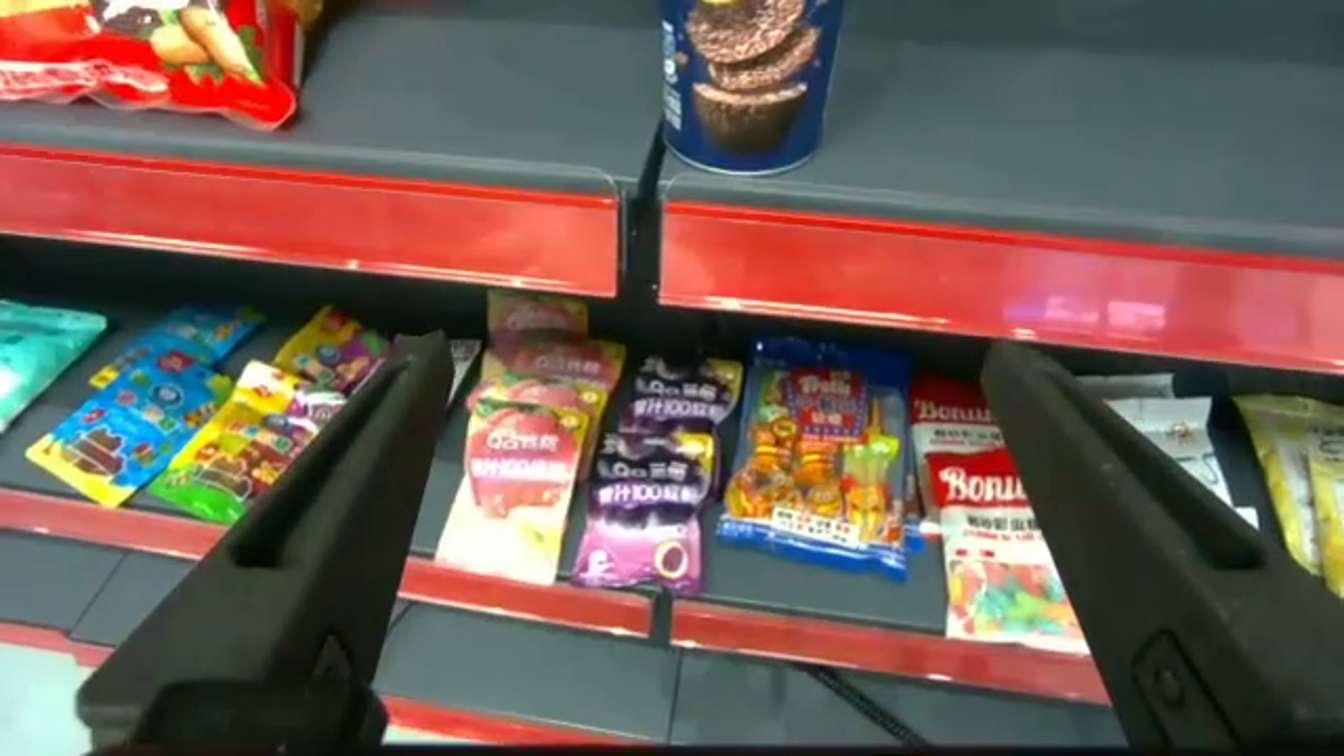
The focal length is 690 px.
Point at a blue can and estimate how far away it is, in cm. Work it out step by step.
Position in the image: (750, 78)
Edge pixels: (664, 88), (828, 88)
Span in the image = 828 - 664 = 164 px
Physical span ≈ 6.1 cm
Distance = focal length × physical span / span in the image = 690 × 6.1 / 164 = 25.7 cm
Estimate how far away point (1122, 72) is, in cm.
32.5
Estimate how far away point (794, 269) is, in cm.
26.7
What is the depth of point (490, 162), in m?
0.284
